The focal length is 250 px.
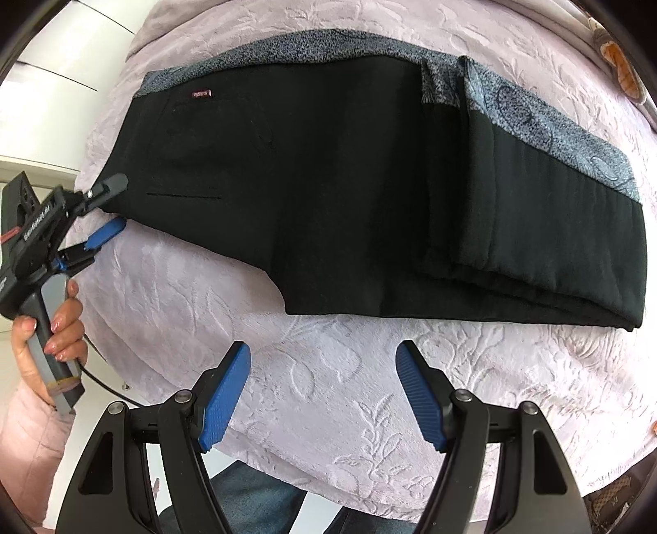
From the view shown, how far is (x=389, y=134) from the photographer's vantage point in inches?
5.43

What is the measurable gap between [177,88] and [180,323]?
252 mm

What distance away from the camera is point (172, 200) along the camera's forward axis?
181mm

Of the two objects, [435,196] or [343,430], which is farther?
[343,430]

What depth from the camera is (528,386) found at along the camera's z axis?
0.14 metres

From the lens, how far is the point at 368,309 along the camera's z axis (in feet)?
0.51

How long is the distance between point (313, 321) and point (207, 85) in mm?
244

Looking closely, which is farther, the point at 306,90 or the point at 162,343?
the point at 162,343

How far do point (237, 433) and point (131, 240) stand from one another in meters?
0.23

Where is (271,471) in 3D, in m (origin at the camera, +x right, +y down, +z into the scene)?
(-0.056, 0.199, 0.199)

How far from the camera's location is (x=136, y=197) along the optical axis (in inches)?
7.47

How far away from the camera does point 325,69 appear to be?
0.15 metres

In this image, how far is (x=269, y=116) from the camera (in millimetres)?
161

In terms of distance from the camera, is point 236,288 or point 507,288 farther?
point 236,288

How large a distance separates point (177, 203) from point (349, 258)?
0.15m

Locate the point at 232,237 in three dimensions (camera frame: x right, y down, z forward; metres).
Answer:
(-0.067, -0.029, 0.172)

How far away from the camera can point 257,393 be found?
19.0 cm

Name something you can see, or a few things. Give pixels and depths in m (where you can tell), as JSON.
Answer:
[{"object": "grey patterned waistband", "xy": [312, 44]}, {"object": "bed", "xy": [328, 383], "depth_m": 0.178}]
